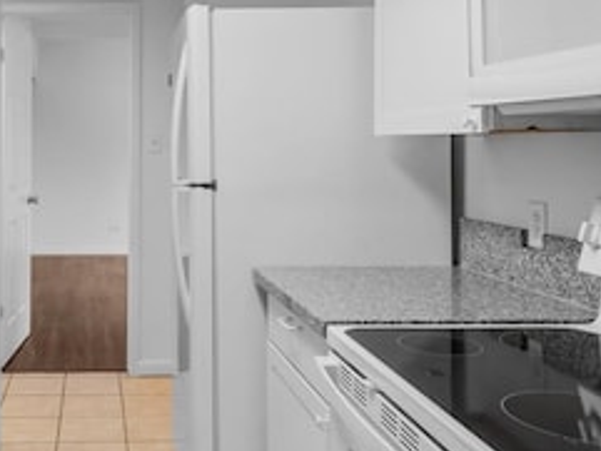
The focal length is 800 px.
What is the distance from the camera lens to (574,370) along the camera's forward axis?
161cm

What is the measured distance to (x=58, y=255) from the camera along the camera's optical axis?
834 cm

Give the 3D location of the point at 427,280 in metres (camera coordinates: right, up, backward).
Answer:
(0.34, -0.16, -2.48)

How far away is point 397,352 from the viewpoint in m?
1.67

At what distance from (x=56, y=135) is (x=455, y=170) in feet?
20.6

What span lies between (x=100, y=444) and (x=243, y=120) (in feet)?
5.71

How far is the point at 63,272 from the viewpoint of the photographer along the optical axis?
302 inches

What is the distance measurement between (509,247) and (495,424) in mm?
1254

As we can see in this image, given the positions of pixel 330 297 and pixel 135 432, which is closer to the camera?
pixel 330 297

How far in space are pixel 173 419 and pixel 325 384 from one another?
1830 millimetres

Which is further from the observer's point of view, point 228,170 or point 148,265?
point 148,265

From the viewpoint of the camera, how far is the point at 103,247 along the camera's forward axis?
8.48 metres

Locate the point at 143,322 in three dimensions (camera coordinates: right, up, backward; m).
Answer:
(-0.90, -0.56, -4.51)

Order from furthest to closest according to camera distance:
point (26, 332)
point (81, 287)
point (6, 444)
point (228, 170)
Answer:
point (81, 287)
point (26, 332)
point (6, 444)
point (228, 170)

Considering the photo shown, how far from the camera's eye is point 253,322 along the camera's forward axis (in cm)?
254

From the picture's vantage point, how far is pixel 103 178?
839cm

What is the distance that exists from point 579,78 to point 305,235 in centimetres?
121

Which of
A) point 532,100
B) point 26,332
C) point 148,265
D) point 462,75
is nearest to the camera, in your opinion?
point 532,100

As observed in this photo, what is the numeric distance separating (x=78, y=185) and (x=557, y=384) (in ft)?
24.3

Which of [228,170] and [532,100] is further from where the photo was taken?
[228,170]

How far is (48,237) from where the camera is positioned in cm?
831

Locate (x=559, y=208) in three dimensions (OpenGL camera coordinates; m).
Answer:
(0.63, 0.05, -2.27)

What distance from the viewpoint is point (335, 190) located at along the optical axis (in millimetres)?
2592
